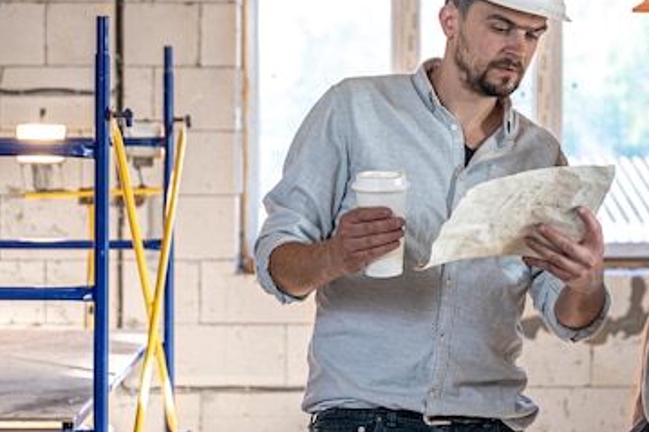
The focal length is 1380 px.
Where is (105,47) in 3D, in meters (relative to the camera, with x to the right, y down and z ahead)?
(-0.47, -0.36, 2.98)

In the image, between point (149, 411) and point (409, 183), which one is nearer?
point (409, 183)

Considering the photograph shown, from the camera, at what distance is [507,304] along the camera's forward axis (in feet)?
7.66

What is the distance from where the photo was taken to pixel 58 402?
9.64 feet

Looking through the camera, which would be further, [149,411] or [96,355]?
[149,411]

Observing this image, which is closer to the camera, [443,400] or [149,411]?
[443,400]

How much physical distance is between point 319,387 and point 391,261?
31 cm

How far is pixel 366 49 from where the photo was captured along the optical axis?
18.1 ft

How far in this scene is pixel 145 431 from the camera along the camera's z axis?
540cm

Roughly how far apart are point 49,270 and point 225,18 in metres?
1.18

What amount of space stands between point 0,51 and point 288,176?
10.7 feet

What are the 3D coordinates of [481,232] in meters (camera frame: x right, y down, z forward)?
(0.23, 0.02, 2.02)

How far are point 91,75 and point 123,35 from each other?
0.20 metres

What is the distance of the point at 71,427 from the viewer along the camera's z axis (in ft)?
9.43

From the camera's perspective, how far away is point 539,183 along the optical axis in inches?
79.4

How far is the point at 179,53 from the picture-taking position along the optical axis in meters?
5.31

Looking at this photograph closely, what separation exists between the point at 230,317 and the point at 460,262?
3.15 metres

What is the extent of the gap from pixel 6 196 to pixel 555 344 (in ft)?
7.24

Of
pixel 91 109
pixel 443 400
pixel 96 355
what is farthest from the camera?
pixel 91 109

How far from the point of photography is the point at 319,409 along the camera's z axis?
2279mm

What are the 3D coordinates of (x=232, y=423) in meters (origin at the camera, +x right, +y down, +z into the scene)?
(-0.36, 0.81, 5.38)

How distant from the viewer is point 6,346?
3725mm

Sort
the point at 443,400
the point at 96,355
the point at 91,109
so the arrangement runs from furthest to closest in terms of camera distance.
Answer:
the point at 91,109 > the point at 96,355 > the point at 443,400
